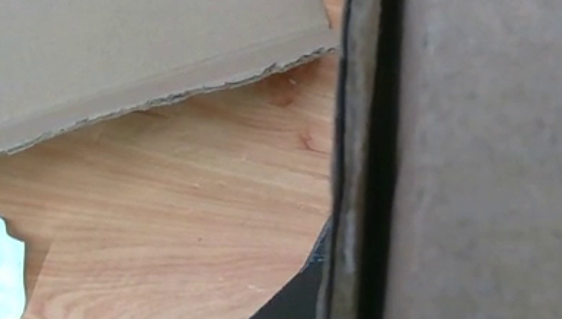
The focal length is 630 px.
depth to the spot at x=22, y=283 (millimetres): 245
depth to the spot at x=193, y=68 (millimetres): 266
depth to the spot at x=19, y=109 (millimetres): 267
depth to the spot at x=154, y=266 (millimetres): 244
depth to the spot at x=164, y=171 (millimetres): 256
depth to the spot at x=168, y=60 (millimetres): 269
